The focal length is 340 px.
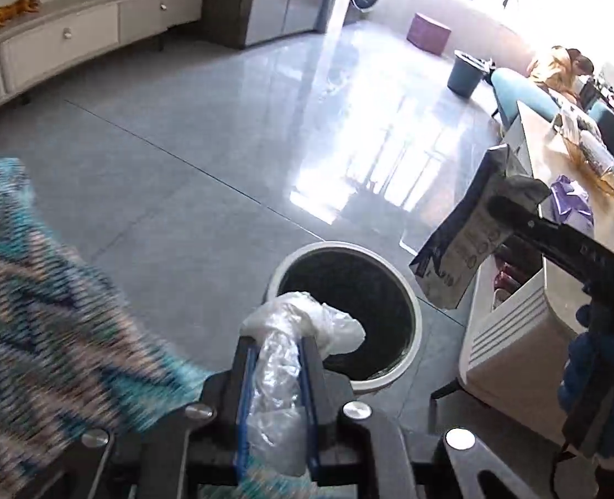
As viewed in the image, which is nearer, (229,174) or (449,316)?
(449,316)

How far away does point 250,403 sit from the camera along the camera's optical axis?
9.3 centimetres

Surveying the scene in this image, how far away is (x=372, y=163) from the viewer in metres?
1.24

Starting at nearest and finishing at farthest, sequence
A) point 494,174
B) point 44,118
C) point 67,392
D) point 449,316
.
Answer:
point 67,392 < point 494,174 < point 449,316 < point 44,118

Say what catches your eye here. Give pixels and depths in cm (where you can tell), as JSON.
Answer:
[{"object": "crumpled clear plastic wrapper", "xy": [282, 371]}, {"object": "carton", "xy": [464, 243], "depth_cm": 24.9}, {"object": "round white trash bin", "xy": [409, 343], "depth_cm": 49.2}, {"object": "white cabinet", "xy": [515, 327], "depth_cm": 52.5}, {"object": "zigzag cloth", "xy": [61, 327], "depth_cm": 17.7}]

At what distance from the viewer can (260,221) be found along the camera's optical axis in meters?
0.92

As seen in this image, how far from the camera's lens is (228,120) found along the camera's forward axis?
119.3 centimetres

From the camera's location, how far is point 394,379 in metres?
0.44

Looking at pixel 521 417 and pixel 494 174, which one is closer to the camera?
pixel 494 174

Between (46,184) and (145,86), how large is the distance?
68.9 cm

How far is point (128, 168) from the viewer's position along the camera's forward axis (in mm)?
916

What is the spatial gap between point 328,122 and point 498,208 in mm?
1241

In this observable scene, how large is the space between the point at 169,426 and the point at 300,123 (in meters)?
1.34

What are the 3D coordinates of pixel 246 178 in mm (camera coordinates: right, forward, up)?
(-184, 1012, 219)

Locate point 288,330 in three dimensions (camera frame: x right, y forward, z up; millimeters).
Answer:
(-7, 123, -30)

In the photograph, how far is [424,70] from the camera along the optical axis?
241.3 cm

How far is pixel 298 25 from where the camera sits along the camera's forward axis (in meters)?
1.98

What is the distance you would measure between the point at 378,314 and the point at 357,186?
0.62 m
